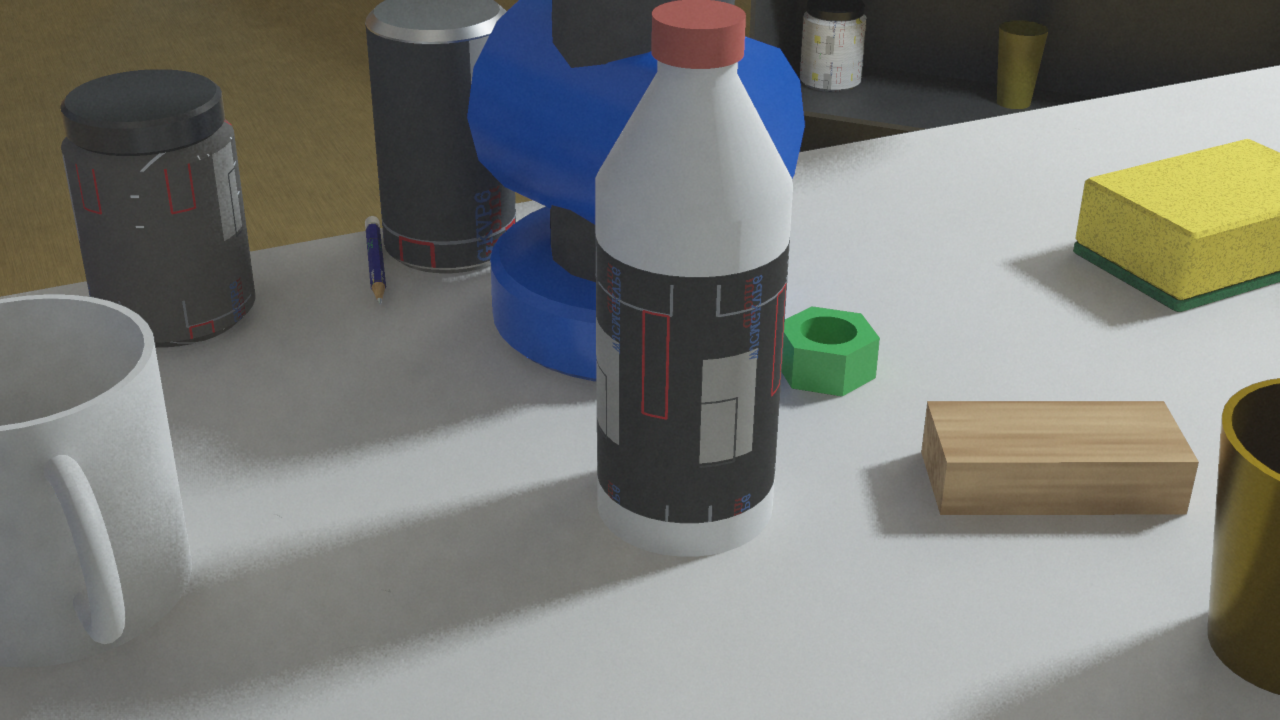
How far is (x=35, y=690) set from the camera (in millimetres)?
505

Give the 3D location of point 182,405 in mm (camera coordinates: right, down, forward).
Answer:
(-191, 19, 653)

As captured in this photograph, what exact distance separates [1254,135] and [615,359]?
546 mm

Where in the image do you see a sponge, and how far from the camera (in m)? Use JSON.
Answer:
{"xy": [1187, 224], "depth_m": 0.719}

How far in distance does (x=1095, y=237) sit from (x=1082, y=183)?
3.97 inches

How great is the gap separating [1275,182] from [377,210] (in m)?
1.840

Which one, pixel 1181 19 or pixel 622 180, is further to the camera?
pixel 1181 19

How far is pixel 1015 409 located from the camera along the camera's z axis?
2.005 feet

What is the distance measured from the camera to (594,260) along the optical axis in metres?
0.672

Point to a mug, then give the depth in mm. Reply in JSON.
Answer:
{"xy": [63, 470], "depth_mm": 470}

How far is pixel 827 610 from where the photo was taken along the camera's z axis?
1.780ft

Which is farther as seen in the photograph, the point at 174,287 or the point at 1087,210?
the point at 1087,210

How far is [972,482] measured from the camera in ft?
1.915

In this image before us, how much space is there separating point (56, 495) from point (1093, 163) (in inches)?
23.99

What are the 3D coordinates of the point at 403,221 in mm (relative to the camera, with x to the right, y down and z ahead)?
(-113, -66, 746)

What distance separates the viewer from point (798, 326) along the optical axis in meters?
0.674

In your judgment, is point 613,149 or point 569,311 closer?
point 613,149

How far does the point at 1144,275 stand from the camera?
74.2 cm

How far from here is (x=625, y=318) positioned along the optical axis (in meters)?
0.528
